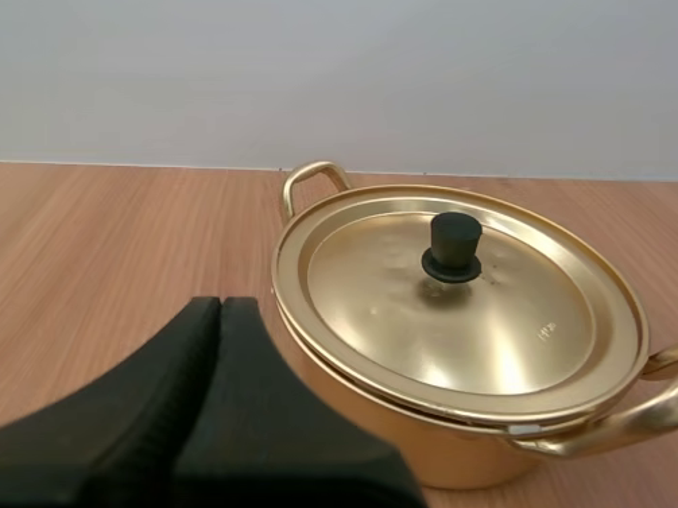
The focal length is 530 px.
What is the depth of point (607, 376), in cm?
19.4
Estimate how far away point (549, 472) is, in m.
0.240
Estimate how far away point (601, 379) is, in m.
0.193
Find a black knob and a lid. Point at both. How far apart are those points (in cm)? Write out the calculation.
Black knob: pixel (449, 262), depth ≈ 23.9 cm
Lid: pixel (476, 315), depth ≈ 22.4 cm
Difference in the image plane ≈ 2.2 cm
Depth difference = 23.9 − 22.4 = 1.5 cm
Straight-line distance = √(difference in the image plane² + depth difference²) = √(2.2² + 1.5²) = 2.7 cm
